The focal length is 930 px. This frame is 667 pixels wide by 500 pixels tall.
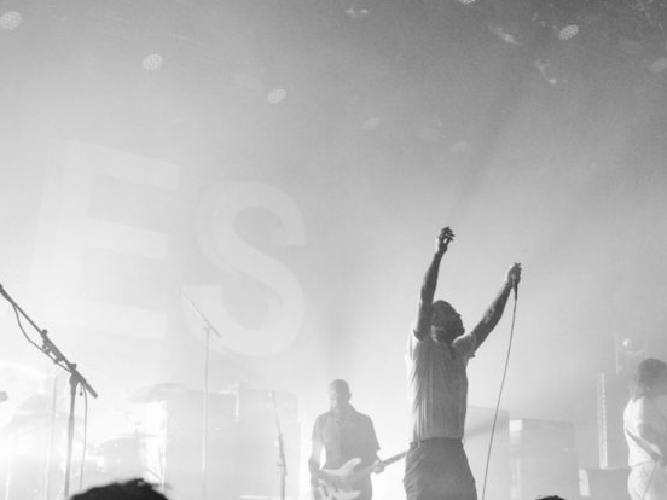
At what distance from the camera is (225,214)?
12.7 metres

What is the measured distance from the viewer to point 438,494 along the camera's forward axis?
5.64m

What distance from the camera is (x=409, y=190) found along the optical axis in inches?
562

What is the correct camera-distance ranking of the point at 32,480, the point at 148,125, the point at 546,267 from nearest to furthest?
the point at 32,480 → the point at 148,125 → the point at 546,267

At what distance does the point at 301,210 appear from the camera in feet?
44.5

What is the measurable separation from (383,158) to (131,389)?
5.18 m

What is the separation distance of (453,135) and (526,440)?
482 cm

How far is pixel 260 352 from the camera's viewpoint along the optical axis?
1287 cm

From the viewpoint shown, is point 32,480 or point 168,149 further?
point 168,149

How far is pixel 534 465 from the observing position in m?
11.2

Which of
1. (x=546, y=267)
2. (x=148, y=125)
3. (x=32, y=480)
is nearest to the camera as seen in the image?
(x=32, y=480)

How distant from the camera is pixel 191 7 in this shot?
1126 cm

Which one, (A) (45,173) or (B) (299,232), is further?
(B) (299,232)

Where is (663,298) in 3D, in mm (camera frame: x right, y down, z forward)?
(5183, 774, 14845)

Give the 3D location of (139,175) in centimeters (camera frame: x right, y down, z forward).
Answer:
(-250, -96, 1190)

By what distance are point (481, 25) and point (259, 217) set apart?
3.99m

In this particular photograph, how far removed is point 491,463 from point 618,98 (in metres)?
5.67

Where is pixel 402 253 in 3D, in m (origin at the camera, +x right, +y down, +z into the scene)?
(1.05, 0.05, 14.19)

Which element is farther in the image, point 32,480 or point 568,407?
point 568,407

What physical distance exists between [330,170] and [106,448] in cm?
548

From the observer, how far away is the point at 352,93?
1323 cm

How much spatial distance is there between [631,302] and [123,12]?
8889 millimetres

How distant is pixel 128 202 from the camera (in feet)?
38.9
